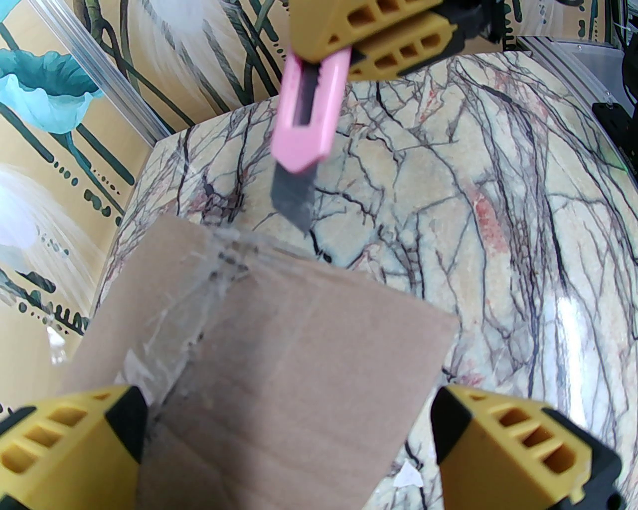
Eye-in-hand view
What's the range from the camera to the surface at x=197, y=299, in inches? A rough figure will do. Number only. 4
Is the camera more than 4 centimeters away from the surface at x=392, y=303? yes
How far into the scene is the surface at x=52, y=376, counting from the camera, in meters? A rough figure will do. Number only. 0.34
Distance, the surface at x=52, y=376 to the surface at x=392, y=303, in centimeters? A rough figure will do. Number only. 47
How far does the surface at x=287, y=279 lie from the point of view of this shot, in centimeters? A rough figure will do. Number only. 10
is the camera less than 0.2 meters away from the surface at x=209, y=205 no
